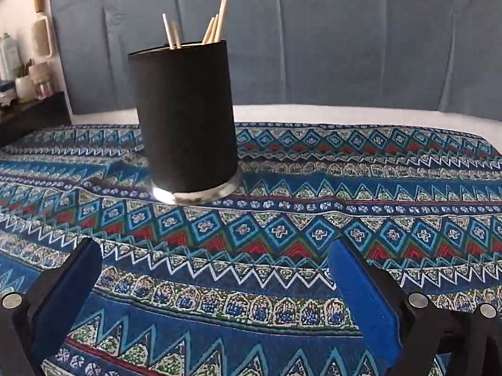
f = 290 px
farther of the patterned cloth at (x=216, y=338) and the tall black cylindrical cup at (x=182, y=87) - the tall black cylindrical cup
